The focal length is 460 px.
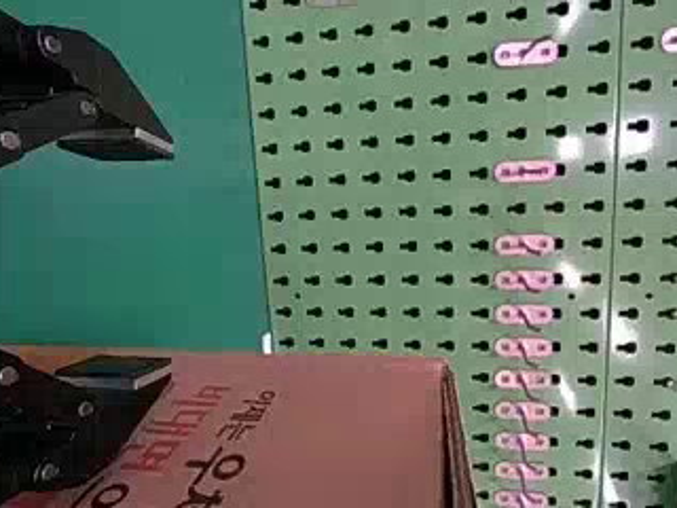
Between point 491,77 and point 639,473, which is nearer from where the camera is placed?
point 491,77

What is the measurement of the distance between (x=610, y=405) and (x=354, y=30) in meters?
0.642

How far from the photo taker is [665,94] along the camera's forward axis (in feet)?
1.768

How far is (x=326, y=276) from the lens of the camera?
2.274 feet

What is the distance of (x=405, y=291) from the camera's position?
0.671 m

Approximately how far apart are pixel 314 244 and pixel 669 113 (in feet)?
1.644

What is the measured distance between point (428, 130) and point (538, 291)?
10.76 inches

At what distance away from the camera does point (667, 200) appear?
56.2cm

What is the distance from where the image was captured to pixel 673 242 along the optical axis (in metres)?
0.575

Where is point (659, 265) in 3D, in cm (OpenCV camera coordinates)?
(42.8, 1.6, 58.1)

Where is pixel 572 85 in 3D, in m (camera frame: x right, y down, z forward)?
(0.298, -0.215, 0.564)

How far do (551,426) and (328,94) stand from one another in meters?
0.587

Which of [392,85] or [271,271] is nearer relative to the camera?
[392,85]

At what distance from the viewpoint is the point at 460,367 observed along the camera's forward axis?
26.81 inches

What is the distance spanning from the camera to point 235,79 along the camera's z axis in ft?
2.197

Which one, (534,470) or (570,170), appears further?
(534,470)

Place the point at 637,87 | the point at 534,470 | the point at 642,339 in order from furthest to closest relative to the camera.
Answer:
1. the point at 534,470
2. the point at 642,339
3. the point at 637,87

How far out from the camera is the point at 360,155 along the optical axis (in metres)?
0.648

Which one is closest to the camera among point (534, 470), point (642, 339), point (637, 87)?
point (637, 87)

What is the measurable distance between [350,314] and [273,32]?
425mm

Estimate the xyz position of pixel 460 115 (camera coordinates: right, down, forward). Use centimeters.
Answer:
(16.4, -18.6, 60.5)

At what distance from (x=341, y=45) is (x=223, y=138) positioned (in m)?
0.212

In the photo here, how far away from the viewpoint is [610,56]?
1.792 feet
